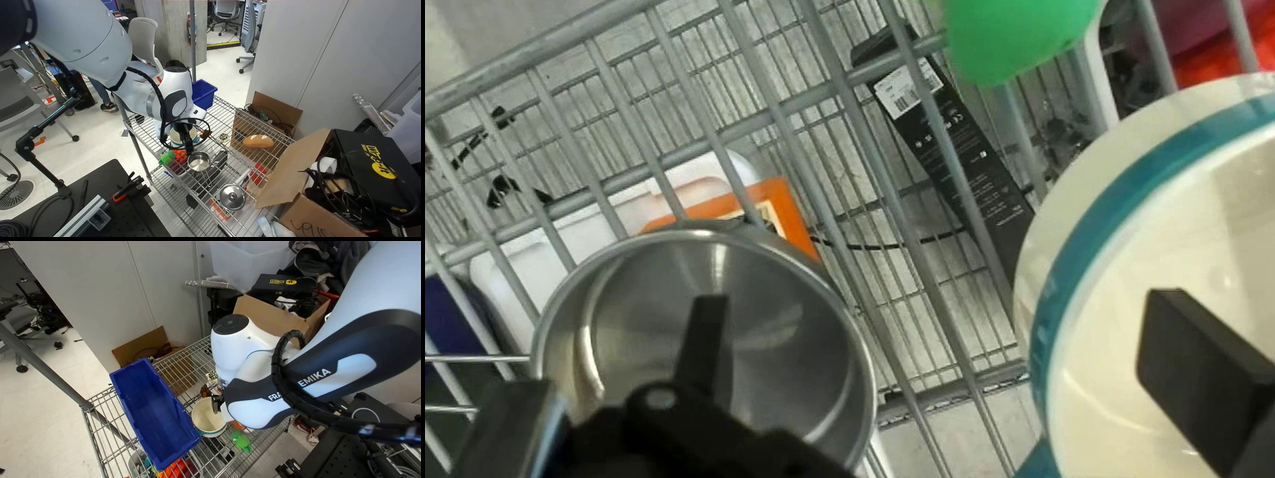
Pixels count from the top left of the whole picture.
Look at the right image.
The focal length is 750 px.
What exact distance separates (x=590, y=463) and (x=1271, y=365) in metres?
0.113

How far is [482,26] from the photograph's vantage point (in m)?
0.934

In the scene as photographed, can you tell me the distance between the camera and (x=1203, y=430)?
0.141 m

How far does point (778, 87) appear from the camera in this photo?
97.0 centimetres

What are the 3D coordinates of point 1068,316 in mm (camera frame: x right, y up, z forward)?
(57, -21, 201)

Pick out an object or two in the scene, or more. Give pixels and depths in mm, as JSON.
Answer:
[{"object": "steel pot", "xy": [787, 359], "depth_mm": 237}]

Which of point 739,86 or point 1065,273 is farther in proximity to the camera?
point 739,86

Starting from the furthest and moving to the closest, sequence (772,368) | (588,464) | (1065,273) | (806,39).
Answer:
(806,39) > (772,368) > (1065,273) > (588,464)

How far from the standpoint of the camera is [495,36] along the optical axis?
93.8cm

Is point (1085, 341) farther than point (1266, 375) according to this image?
Yes

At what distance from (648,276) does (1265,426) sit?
18.1cm

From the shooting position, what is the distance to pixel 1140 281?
0.227 m

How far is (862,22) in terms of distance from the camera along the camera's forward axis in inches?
36.18

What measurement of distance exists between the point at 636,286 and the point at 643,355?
2.4 cm

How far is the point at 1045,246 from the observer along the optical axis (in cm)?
22.5

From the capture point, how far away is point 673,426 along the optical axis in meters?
0.103

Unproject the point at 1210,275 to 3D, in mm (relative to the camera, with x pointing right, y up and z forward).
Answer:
(107, -11, 232)

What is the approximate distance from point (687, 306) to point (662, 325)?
0.011m
